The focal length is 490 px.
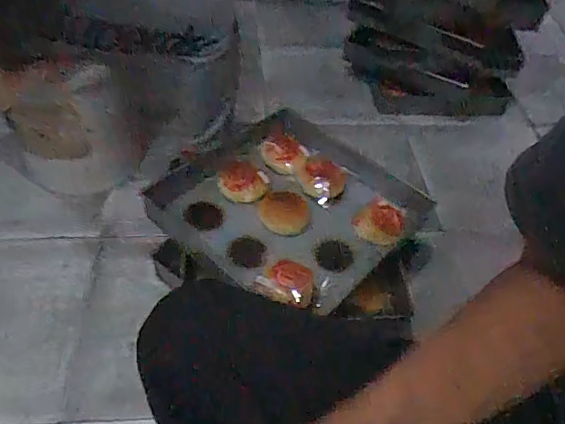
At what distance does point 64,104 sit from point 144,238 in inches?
12.71

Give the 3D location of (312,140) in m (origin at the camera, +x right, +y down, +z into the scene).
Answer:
(0.068, -0.163, 1.105)

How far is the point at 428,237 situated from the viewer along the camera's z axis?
101.4 cm

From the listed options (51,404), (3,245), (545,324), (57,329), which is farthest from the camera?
(3,245)

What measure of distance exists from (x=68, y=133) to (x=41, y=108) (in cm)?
7.9

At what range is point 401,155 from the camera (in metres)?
1.280

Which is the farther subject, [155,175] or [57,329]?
[155,175]

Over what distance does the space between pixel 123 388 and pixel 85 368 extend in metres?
0.088

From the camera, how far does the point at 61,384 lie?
88.7 cm

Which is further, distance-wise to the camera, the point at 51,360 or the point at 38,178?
the point at 38,178

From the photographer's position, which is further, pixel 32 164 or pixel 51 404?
pixel 32 164

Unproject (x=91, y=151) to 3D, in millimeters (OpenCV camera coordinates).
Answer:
(-438, -139, 1114)

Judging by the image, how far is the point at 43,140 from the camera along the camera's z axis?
107.3 cm

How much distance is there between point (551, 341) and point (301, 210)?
673mm

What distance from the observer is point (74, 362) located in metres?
0.910

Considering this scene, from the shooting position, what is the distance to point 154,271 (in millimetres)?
1036

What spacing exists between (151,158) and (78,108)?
0.201 meters

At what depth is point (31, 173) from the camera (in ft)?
3.722

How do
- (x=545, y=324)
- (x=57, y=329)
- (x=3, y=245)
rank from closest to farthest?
(x=545, y=324), (x=57, y=329), (x=3, y=245)

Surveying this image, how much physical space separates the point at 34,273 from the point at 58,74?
418 millimetres

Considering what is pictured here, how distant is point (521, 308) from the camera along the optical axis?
1.156 ft

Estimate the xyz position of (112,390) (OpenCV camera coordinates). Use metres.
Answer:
(-0.305, 0.321, 0.875)

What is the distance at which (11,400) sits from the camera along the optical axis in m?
0.863
